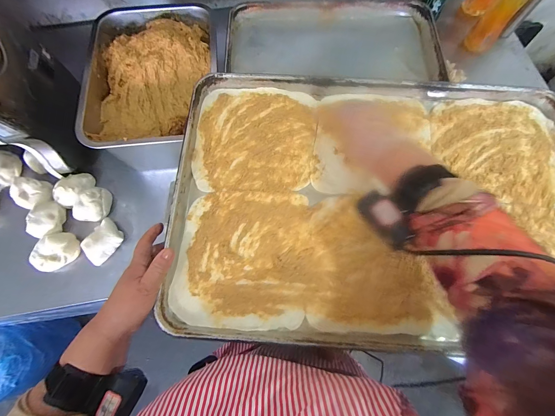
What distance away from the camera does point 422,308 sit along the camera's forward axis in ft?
1.14

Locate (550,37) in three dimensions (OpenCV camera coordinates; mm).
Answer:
(1202, -751, 1156)

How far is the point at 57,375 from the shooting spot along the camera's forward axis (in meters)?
0.28

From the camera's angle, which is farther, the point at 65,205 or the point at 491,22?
the point at 491,22

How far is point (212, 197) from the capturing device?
0.39m

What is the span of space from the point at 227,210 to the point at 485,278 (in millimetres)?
302

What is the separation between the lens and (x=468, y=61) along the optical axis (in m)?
0.78

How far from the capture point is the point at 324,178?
403mm

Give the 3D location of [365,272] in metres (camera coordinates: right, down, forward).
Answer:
(0.120, 0.089, 0.359)

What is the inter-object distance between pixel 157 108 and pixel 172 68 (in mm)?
92

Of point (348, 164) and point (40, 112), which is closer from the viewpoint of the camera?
point (348, 164)

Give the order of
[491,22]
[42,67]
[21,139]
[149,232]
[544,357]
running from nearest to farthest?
1. [544,357]
2. [149,232]
3. [21,139]
4. [42,67]
5. [491,22]

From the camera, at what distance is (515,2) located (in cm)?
60.4

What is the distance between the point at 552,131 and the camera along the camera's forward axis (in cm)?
42.9

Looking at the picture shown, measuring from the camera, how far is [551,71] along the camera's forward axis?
4.215ft

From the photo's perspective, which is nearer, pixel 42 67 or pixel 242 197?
pixel 242 197

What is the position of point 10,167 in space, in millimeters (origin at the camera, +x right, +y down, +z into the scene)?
(-601, -91, 590)

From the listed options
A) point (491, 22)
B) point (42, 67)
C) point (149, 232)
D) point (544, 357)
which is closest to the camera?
point (544, 357)

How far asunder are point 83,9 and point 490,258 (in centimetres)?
113.8

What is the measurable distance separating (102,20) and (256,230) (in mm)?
600

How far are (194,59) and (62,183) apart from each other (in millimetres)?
396

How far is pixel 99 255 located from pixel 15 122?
26.9 cm

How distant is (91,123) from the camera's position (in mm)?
512
